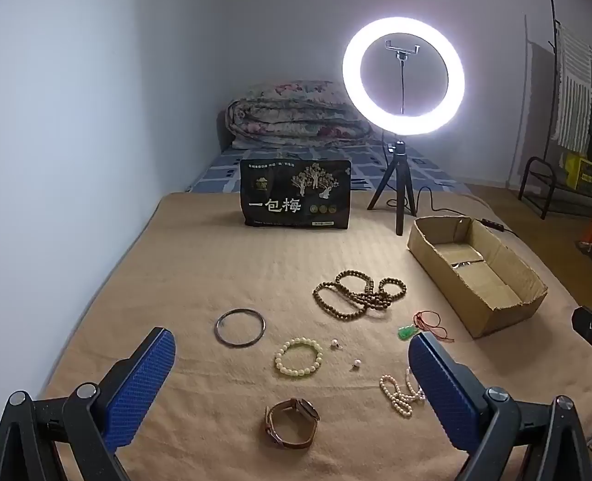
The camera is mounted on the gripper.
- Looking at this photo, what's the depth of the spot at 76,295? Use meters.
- 0.376 meters
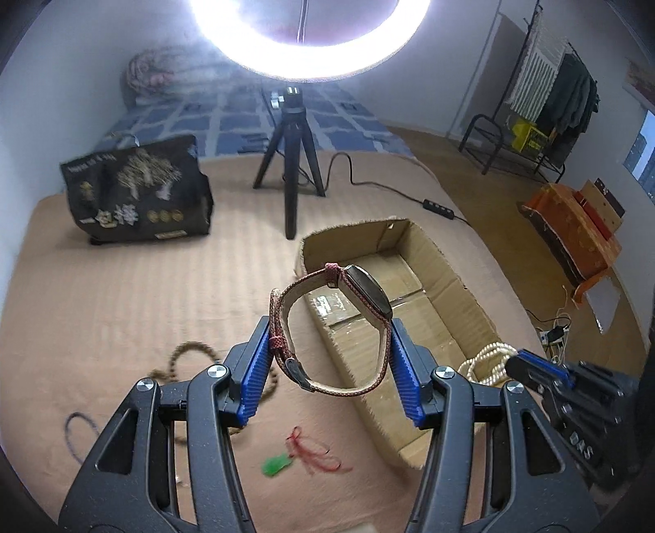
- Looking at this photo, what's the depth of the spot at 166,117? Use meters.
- 0.606 meters
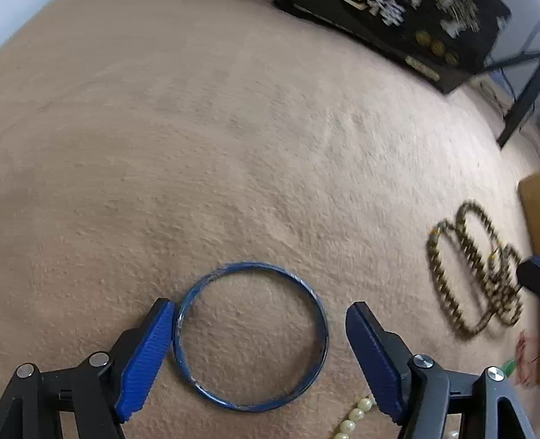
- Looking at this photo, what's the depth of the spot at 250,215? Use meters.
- 0.135 meters
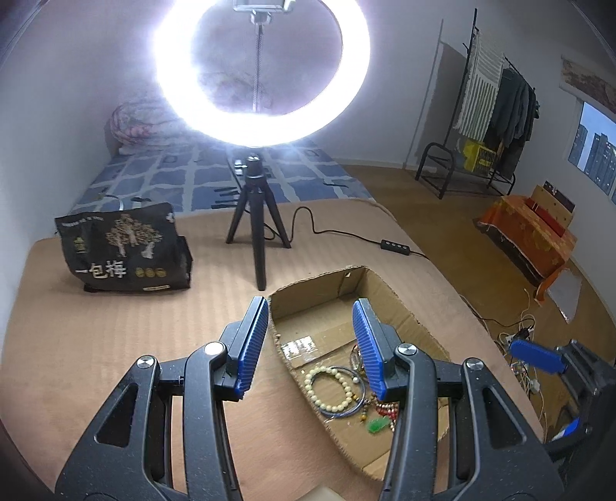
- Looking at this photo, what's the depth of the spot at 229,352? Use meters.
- 0.077 meters
